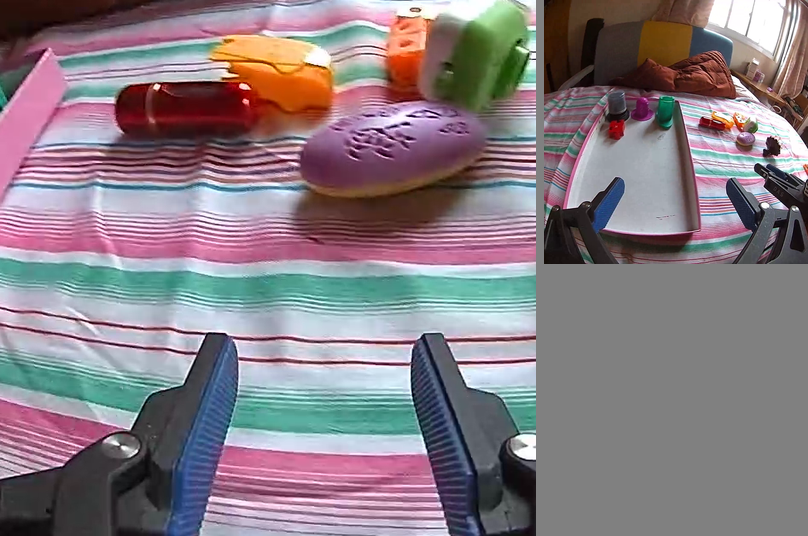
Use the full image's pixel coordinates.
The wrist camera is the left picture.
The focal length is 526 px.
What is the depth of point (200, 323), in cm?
17.3
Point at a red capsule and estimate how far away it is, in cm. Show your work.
Position in the image: (186, 108)
Edge pixels: (185, 82), (187, 137)
Span in pixels = sqrt((187 - 185)^2 + (137 - 82)^2) = 55 px
Real span ≈ 2.6 cm
Distance = focal length * real span / span in pixels = 526 * 2.6 / 55 = 24.9 cm
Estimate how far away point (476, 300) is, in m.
0.168
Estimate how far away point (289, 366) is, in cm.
15.8
